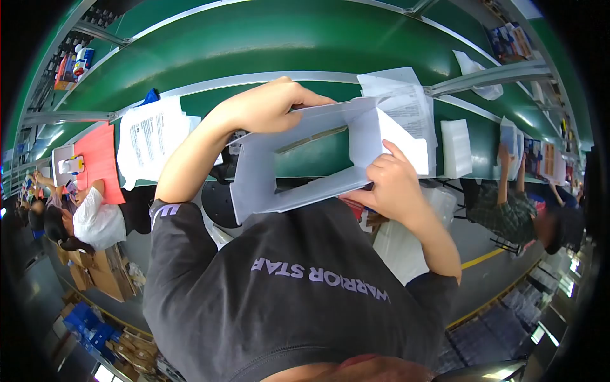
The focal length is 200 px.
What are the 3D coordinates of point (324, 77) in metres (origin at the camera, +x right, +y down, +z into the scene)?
(0.077, -0.418, 0.592)

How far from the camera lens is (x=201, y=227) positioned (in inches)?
11.98

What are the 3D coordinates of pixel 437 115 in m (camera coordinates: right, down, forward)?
(0.587, -0.349, 0.641)

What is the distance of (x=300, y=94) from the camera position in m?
0.22

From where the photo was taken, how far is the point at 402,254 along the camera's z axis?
1.24m

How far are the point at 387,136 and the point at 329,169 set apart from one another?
1.074 feet

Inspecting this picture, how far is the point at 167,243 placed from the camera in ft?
0.71

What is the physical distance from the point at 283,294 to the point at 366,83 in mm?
714

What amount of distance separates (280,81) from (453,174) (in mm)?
820

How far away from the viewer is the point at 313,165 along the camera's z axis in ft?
2.13

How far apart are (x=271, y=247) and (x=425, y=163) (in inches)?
10.97

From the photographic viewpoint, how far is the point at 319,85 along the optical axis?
0.60 m

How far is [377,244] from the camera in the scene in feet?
5.12

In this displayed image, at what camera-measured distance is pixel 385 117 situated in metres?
0.29

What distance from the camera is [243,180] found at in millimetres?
314

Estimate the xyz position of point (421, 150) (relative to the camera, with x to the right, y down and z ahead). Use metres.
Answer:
(0.192, -0.073, 0.266)
